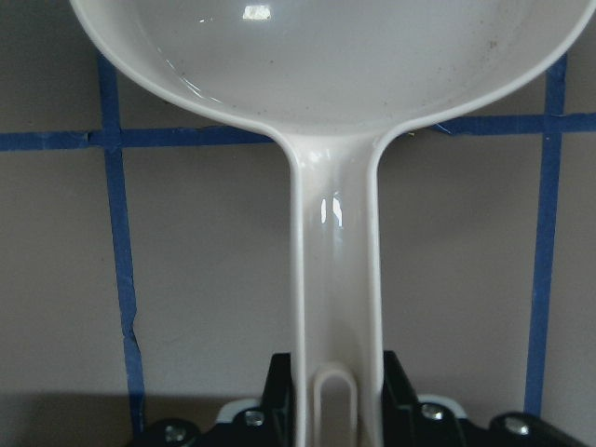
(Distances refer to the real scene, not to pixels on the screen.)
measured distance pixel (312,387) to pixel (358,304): 29 mm.
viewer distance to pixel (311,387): 132 mm.
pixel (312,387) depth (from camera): 132 mm.
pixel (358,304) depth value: 136 mm.
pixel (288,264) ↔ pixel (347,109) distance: 94 mm.
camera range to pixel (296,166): 139 mm.
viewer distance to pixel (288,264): 247 mm.
